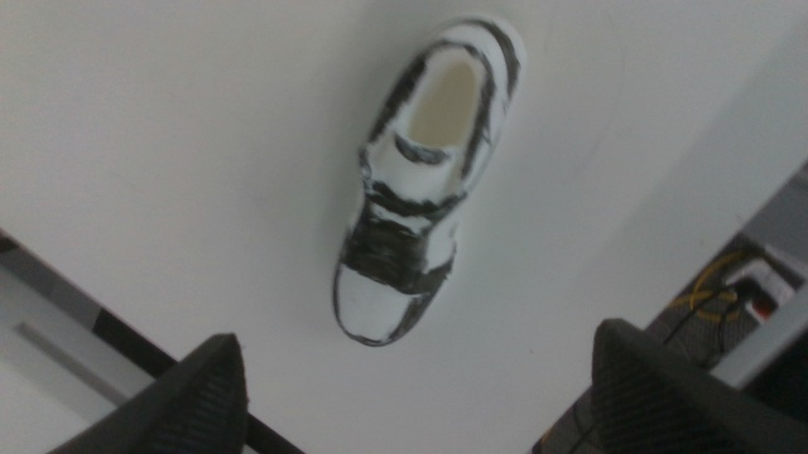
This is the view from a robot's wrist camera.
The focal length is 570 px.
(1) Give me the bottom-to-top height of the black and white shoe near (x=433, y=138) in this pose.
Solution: approx. 7 cm
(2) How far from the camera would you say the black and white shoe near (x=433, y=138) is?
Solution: approx. 23 cm
